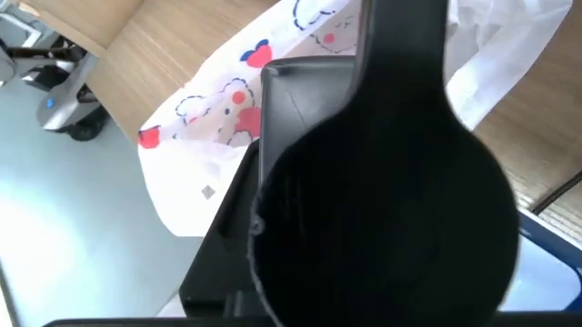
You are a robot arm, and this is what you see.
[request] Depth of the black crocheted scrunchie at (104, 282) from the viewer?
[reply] not in this picture
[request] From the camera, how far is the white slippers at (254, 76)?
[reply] white slippers not found
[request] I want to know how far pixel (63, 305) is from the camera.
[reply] 134.7cm
